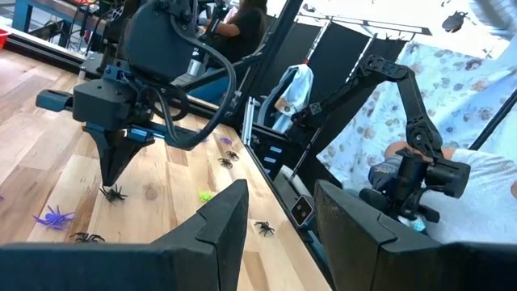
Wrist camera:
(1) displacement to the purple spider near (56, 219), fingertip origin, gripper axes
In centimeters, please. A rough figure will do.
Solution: 22 to the left / 11 down / 13 forward
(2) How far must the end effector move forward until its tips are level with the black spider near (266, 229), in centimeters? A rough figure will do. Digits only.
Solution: 26
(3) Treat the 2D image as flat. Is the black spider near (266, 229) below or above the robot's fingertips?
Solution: below
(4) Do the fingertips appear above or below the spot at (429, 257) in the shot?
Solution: above
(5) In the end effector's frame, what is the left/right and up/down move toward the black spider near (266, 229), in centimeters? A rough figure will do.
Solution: 0 to the left / 22 down
